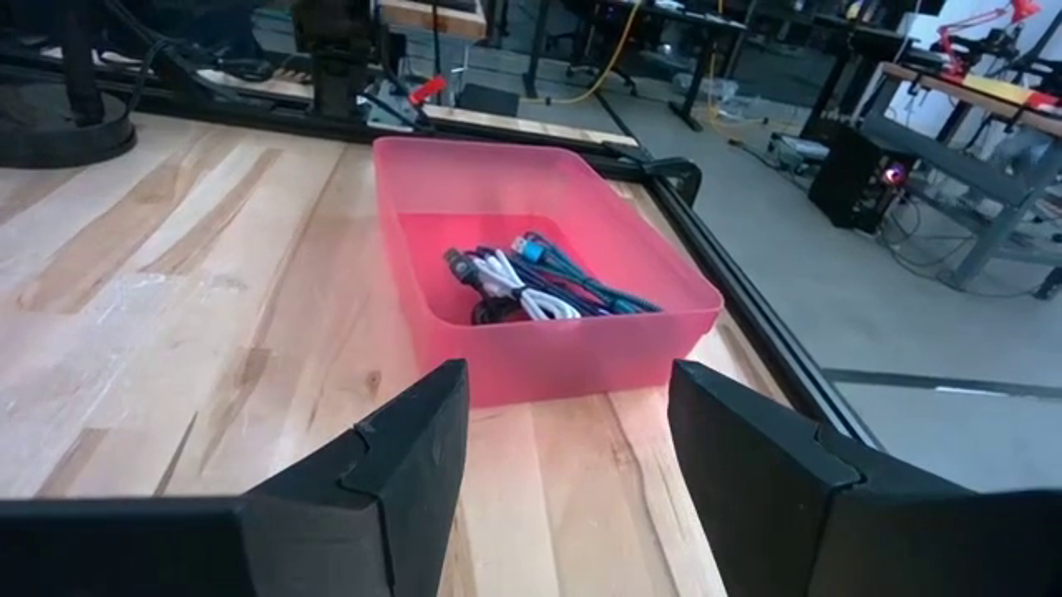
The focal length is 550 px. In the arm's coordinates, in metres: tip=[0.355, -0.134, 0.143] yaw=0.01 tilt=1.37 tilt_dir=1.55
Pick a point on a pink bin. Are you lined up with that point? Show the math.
Pink bin: pixel (498, 382)
Spot straight below the gripper: below the image
Gap right in the image: about -0.007 m
Gap up in the image: about 0.147 m
Image right, in the arm's axes = (cos(yaw), sin(yaw)) = (cos(0.01), sin(0.01)) = (1.000, 0.010)
Image up, in the arm's axes = (-sin(yaw), cos(yaw)) = (-0.010, 1.000)
Move = gap right * image right + gap up * image up = -0.007 * (1.000, 0.010) + 0.147 * (-0.010, 1.000) = (-0.008, 0.147) m
New position = tip + move = (0.355, -0.134) + (-0.008, 0.147) = (0.347, 0.013) m
Length of the move = sqrt((-0.008)^2 + 0.147^2) = 0.147 m
Lined up (within 0.02 m)? 0.147 >= 0.02, so no
